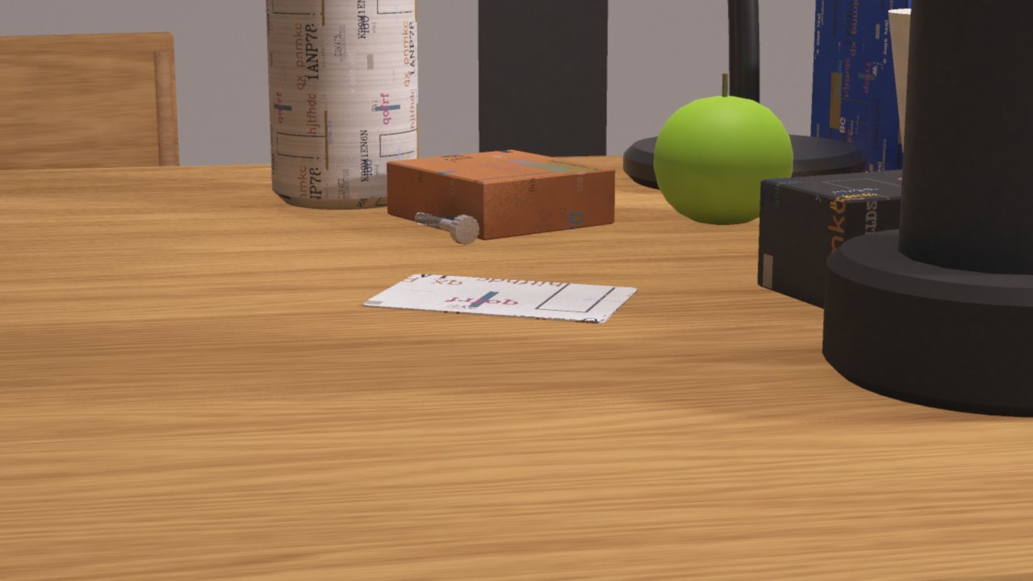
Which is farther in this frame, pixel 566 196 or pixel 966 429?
pixel 566 196

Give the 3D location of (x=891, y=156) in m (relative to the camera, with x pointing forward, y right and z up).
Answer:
(0.840, 0.197, 0.070)

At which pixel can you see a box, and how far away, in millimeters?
(503,192), 671 millimeters

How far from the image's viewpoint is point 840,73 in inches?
34.89

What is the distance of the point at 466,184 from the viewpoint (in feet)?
2.215

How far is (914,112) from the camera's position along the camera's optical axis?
0.448 meters

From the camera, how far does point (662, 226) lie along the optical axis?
704 mm

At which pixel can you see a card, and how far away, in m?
[504,298], 0.560 m

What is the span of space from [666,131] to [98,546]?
0.409 meters

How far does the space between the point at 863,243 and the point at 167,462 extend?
0.216m

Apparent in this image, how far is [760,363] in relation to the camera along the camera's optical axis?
478mm

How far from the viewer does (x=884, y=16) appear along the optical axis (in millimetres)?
838

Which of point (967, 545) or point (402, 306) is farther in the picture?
point (402, 306)

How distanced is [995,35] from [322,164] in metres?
0.381

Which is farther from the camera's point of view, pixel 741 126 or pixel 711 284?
pixel 741 126

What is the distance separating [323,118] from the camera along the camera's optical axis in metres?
0.732

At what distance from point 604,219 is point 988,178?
0.948 ft

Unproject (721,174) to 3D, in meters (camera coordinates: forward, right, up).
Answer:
(0.675, 0.086, 0.049)

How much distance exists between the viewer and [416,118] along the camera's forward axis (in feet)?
2.500
